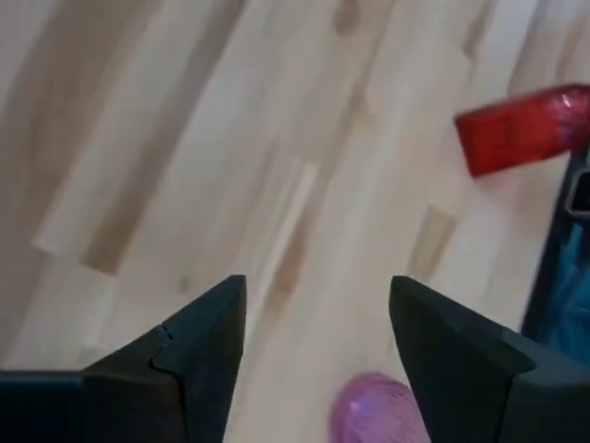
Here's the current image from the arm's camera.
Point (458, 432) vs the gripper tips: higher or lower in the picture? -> In the picture, point (458, 432) appears lower than the gripper tips.
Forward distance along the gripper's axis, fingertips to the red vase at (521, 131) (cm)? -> 18.4 cm ahead.
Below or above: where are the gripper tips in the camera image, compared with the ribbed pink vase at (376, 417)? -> The gripper tips appear above the ribbed pink vase at (376, 417) in the camera image.
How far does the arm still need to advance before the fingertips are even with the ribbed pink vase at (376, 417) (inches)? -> Approximately 3.7 in.
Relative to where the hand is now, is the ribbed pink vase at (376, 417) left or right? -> It's right for the ribbed pink vase at (376, 417).
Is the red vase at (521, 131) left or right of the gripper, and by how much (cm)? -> 15.2 cm right, roughly.
